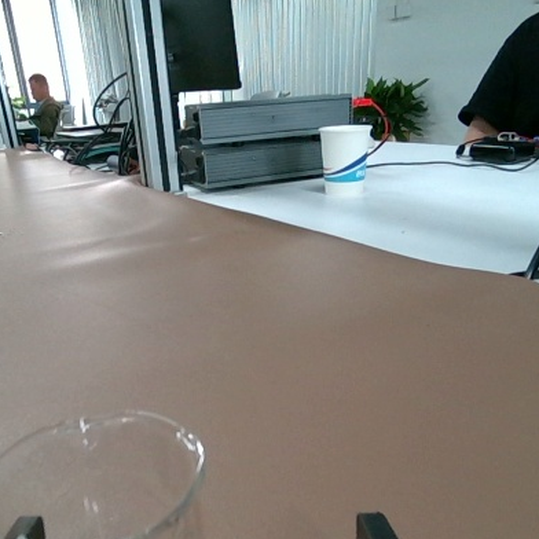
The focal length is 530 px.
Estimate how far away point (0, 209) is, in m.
0.72
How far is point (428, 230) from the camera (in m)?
0.53
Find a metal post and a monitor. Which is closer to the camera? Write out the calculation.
Metal post: pixel (161, 169), depth ≈ 68.9 cm
Monitor: pixel (198, 21), depth ≈ 104.7 cm
Compare the depths: 68.9 < 104.7
Answer: metal post
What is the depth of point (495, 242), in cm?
47.3
